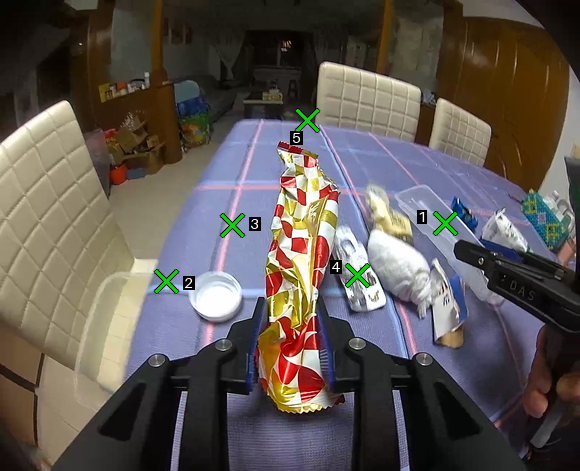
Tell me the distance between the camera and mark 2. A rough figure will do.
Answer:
Approximately 174 mm
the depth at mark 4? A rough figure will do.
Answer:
Approximately 172 mm
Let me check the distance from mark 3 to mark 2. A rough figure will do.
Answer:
Approximately 92 mm
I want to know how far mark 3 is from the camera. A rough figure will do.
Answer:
Approximately 231 mm
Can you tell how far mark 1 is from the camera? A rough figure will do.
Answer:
Approximately 206 mm
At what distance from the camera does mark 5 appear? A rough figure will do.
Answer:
Approximately 3389 mm
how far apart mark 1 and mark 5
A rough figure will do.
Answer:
Approximately 3839 mm
